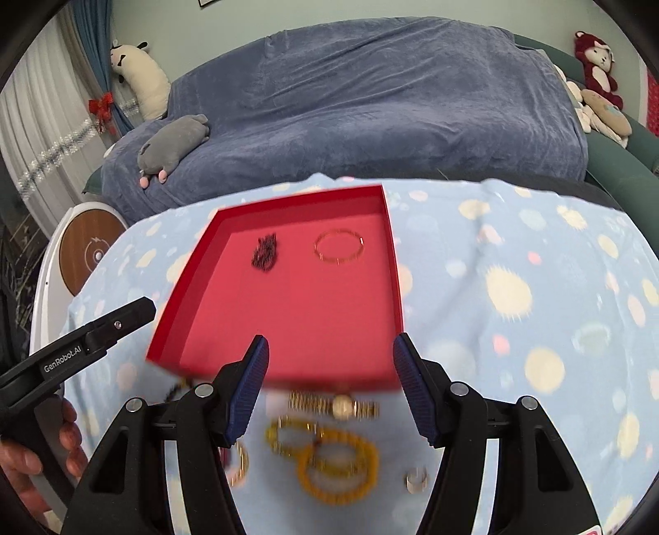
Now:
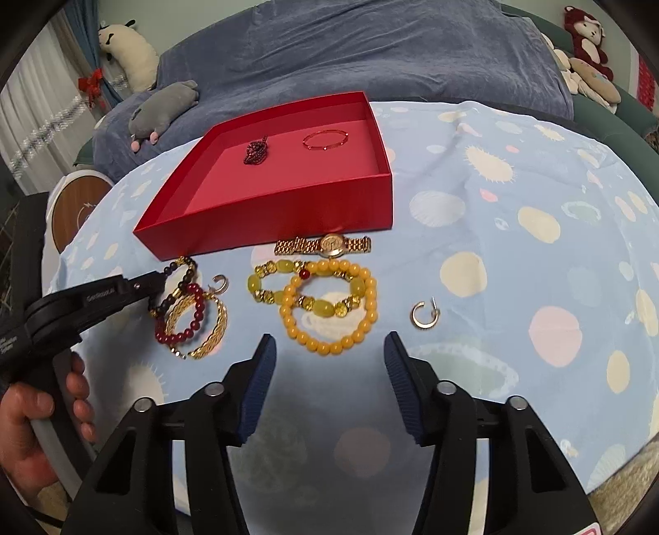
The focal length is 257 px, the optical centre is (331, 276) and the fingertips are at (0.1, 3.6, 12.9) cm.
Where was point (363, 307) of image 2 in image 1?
[365, 473]
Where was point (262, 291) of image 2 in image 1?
[279, 445]
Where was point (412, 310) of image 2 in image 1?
[406, 475]
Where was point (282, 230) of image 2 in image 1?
[294, 383]
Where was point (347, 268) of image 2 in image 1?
[356, 439]
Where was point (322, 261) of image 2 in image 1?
[333, 428]
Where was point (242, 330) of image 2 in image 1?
[263, 474]
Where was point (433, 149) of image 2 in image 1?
[452, 269]
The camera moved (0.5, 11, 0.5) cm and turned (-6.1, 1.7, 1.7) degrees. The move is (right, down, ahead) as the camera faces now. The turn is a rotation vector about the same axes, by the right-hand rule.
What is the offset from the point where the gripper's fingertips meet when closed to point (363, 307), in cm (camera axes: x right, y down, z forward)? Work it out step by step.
In image 1: (365, 473)
Lens distortion: too large to triangulate
Depth by eye ≈ 16.1 cm
Right of the camera = (x - centre x) * depth / focal length = (363 - 331) * 16.1 / 257 = 2.0 cm
Down from the camera = (y - centre y) * depth / focal length = (307 - 276) * 16.1 / 257 = 1.9 cm
From the fingertips = (right, down, depth) - fingertips = (2.0, 1.9, 16.1) - (0.1, 3.6, 12.9) = (1.9, -1.7, 3.2) cm
Would the fingertips close on that exact spot? no
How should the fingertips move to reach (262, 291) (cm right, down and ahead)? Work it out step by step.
In image 1: (279, 445)
Lens distortion: too large to triangulate
Depth by eye ≈ 17.7 cm
Right of the camera ≈ -4.9 cm
Down from the camera ≈ 1.1 cm
From the fingertips = (right, down, depth) - fingertips = (-4.9, 1.1, 17.7) - (0.1, 3.6, 12.9) = (-5.0, -2.5, 4.8) cm
Would the fingertips close on that exact spot? no
